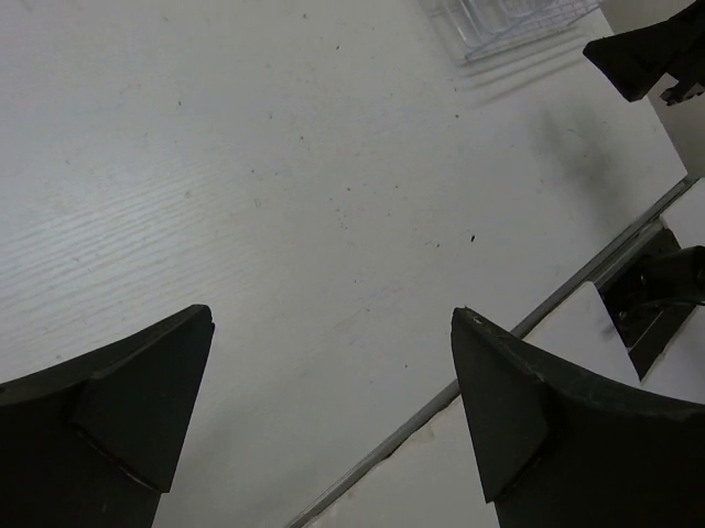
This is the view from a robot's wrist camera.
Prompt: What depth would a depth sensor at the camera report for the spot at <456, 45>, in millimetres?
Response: The camera sees the spot at <456, 45> at a depth of 471 mm.

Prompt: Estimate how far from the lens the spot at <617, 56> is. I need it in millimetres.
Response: The camera sees the spot at <617, 56> at a depth of 400 mm.

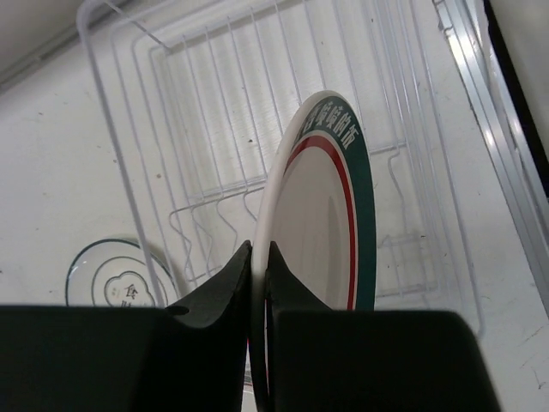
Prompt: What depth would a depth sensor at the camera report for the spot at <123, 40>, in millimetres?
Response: The camera sees the spot at <123, 40> at a depth of 449 mm.

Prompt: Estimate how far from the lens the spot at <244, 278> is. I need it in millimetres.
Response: The camera sees the spot at <244, 278> at a depth of 103 mm.

